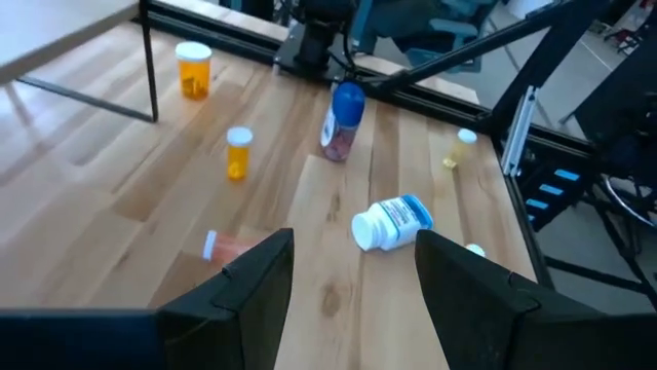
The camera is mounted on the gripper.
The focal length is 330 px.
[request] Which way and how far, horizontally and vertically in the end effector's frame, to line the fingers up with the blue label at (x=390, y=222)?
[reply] right by 5.4 cm, then down by 10.4 cm
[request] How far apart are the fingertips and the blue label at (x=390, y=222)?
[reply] 26.0 cm
